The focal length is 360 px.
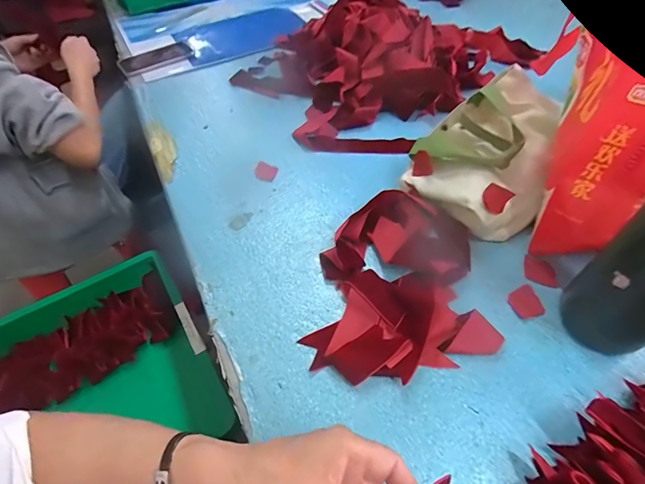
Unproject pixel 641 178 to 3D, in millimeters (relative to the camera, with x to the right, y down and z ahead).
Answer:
(305, -61, 342)

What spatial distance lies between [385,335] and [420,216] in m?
0.178

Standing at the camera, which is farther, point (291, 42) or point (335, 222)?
point (291, 42)

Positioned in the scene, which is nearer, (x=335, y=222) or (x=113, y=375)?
(x=335, y=222)

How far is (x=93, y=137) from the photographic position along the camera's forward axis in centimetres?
63.4

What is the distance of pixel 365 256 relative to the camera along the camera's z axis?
449 millimetres

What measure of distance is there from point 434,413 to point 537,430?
0.089 metres

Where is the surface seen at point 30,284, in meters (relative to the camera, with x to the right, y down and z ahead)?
(-0.796, 0.117, 0.974)

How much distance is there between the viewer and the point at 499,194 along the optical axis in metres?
0.424

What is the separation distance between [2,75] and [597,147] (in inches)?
30.65

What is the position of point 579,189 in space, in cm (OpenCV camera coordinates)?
(26.6, -5.4, 37.0)

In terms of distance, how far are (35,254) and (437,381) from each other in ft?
2.733

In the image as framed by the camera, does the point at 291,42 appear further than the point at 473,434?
Yes

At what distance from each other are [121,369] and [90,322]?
11.0cm

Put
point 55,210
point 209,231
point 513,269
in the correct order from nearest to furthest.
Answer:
point 513,269
point 209,231
point 55,210

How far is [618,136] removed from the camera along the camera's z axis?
1.085ft

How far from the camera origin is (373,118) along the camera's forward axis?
62.9 centimetres

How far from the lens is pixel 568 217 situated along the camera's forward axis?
0.387 m

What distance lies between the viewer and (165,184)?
535mm

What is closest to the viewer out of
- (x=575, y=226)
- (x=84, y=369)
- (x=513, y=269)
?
(x=575, y=226)

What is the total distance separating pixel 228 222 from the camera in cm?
49.1

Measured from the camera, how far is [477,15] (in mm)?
943

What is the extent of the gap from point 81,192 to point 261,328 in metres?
0.583
